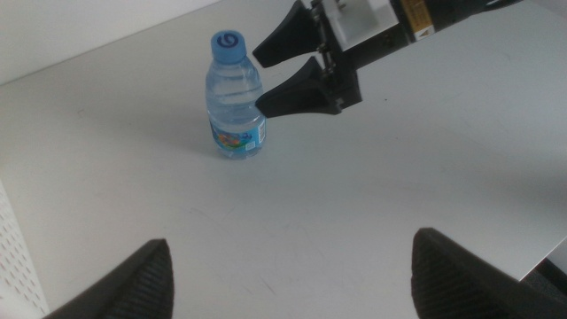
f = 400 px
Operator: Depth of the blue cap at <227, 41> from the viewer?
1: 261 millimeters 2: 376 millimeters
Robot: 2
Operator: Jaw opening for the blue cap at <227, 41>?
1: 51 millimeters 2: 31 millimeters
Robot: 2
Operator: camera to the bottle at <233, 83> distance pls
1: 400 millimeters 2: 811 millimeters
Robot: 1
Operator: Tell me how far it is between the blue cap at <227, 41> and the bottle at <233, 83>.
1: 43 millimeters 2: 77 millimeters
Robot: 1
